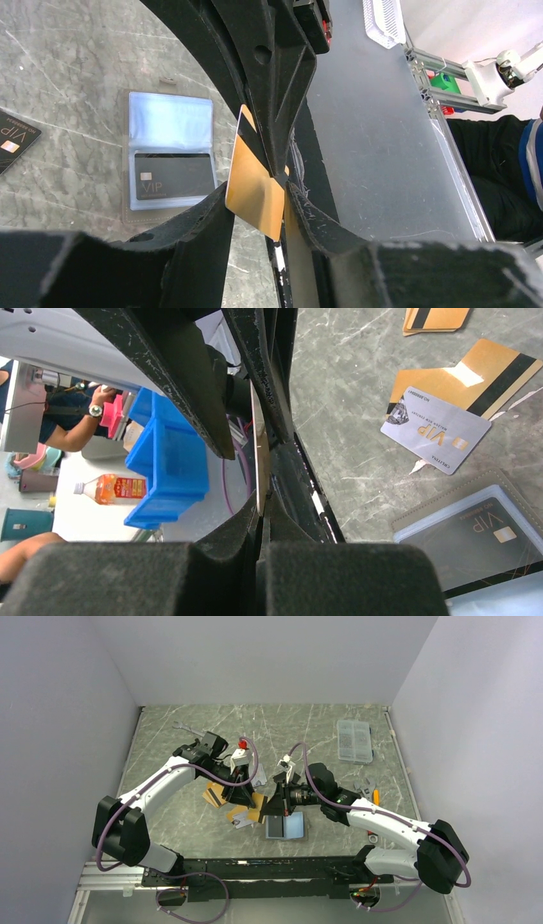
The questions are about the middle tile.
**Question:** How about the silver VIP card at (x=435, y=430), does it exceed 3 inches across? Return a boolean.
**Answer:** false

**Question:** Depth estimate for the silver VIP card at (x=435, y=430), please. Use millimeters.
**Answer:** 259

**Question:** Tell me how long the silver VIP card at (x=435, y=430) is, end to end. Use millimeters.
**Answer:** 83

